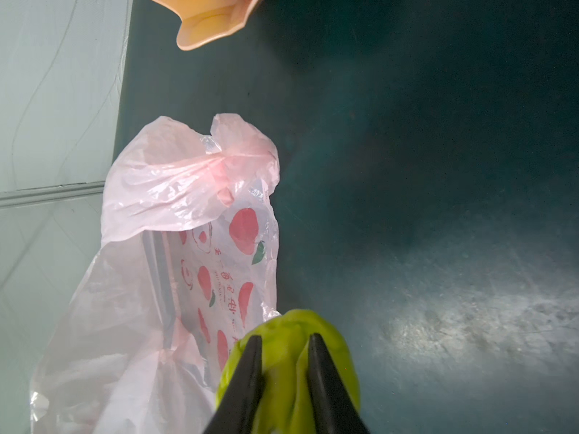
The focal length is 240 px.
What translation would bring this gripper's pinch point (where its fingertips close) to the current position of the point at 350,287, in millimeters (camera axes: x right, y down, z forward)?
(56, 8, 115)

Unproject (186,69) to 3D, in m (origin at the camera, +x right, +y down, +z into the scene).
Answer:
(-0.140, -0.189, 0.320)

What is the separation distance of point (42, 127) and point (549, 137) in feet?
2.634

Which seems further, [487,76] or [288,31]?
[288,31]

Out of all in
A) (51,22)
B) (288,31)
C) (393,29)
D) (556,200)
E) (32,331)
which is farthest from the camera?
(32,331)

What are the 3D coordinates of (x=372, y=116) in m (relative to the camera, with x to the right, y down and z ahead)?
(0.057, -0.065, 0.167)

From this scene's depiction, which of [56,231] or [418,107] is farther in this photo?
[56,231]

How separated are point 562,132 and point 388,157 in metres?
0.078

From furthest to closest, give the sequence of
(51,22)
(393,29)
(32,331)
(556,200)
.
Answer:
(32,331)
(51,22)
(393,29)
(556,200)

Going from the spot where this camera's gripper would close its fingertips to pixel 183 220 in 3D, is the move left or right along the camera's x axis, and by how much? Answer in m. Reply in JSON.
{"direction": "left", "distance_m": 0.063}

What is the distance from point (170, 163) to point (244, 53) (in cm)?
16.3

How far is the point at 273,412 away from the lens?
0.212 feet

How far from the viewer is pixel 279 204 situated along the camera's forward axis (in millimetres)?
249

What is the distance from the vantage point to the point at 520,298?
13.5 cm

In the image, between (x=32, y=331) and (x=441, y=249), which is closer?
(x=441, y=249)

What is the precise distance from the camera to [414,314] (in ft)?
0.581

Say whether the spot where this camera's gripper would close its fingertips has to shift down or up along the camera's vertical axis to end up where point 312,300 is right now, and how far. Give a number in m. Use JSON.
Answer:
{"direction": "down", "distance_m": 0.030}

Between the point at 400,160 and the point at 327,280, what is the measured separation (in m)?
0.117

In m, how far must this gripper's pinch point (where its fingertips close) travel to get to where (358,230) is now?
0.121

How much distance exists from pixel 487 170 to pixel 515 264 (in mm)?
49

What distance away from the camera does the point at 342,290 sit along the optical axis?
0.217 metres

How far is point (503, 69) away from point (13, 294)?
3.189ft

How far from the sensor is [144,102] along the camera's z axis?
44.5 cm

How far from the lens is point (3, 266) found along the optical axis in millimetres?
606

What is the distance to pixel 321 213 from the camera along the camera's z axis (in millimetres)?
215

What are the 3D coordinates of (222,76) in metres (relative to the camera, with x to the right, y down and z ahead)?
(-0.077, -0.150, 0.271)

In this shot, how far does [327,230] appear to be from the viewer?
8.44 inches
